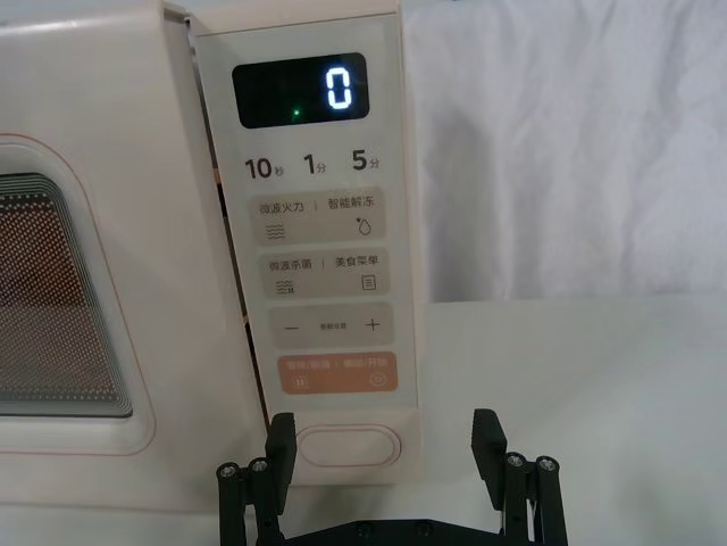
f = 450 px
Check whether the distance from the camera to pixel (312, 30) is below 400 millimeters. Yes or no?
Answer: Yes.
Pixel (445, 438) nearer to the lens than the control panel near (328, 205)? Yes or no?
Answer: No.
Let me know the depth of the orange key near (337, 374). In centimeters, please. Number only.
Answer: 22.2
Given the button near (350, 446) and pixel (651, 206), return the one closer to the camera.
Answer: button near (350, 446)
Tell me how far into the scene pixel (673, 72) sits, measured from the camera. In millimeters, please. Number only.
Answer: 454
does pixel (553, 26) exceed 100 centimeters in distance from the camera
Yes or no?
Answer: No.
